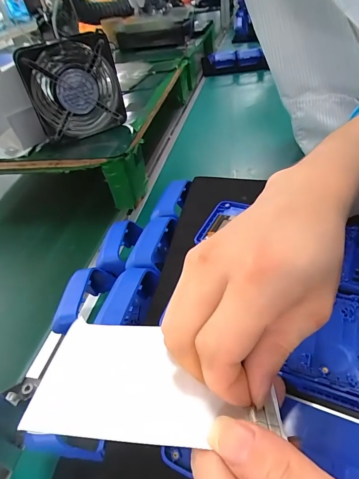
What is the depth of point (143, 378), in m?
0.16
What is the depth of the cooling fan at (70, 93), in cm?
53.1
